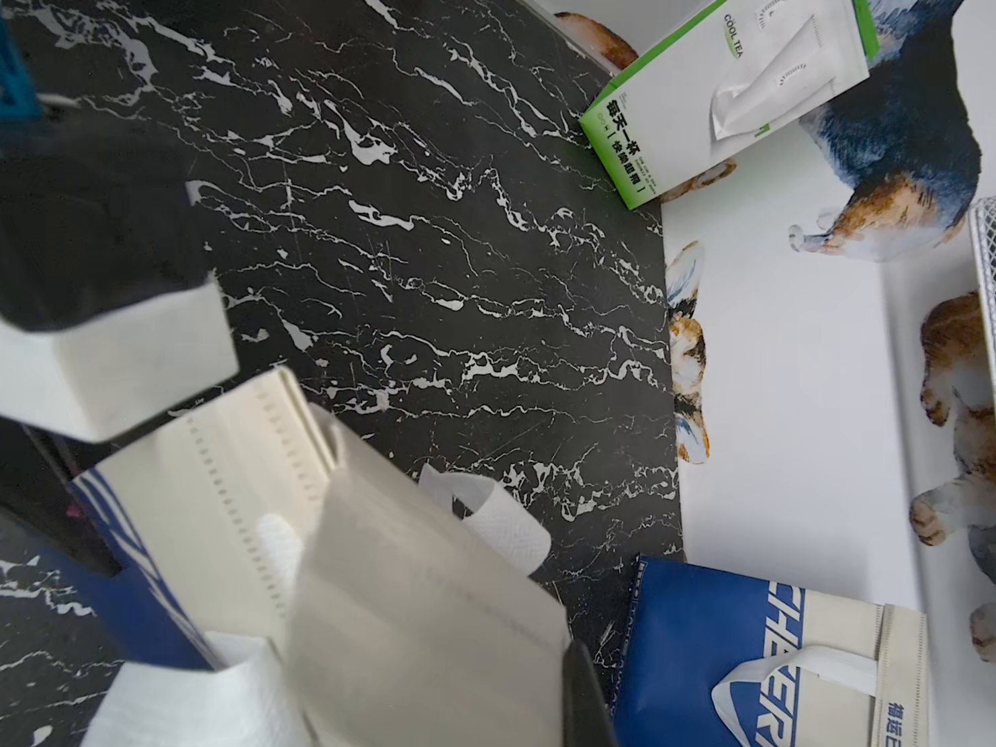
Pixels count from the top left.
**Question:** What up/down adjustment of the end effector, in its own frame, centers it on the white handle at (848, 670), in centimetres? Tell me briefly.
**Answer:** You'd move 25.7 cm down.

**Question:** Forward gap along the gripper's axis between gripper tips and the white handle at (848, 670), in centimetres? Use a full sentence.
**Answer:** Only counting the approach direction, the white handle at (848, 670) is forward of the fingertip plane by 18.2 cm.

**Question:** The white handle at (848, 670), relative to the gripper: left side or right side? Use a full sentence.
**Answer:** For alignment with the white handle at (848, 670), the direction of travel is right.

